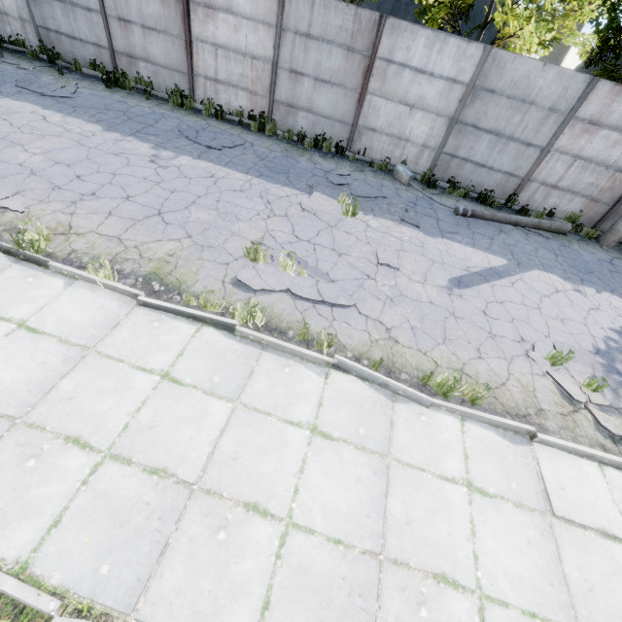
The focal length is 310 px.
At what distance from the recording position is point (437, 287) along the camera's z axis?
659 centimetres

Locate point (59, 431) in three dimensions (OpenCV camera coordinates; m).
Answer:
(-2.65, 1.28, 3.28)

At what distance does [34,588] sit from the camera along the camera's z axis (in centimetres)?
246

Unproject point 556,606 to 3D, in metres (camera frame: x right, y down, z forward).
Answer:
(2.46, 2.96, 3.12)

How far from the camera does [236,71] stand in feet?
34.7

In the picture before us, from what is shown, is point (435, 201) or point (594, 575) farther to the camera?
point (435, 201)

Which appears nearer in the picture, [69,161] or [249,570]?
[249,570]

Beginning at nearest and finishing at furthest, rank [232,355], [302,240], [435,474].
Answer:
[435,474]
[232,355]
[302,240]

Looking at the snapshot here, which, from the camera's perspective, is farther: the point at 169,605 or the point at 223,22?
the point at 223,22

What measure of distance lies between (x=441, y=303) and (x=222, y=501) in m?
5.10

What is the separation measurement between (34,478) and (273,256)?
14.8 ft

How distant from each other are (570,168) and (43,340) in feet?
46.1

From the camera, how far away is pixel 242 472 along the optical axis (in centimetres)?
337

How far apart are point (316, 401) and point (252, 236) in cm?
383

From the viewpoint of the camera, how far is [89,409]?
11.5ft

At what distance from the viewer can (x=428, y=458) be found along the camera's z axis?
3918mm

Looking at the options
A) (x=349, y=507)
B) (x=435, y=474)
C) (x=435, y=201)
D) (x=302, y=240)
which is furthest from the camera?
(x=435, y=201)

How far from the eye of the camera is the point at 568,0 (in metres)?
11.0

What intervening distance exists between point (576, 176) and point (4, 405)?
48.1 ft

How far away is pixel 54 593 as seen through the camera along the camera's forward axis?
2490mm

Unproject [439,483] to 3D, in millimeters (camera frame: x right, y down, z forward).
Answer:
(1544, 2068, 3729)

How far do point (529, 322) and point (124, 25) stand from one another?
15147mm

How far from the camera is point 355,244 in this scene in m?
7.09
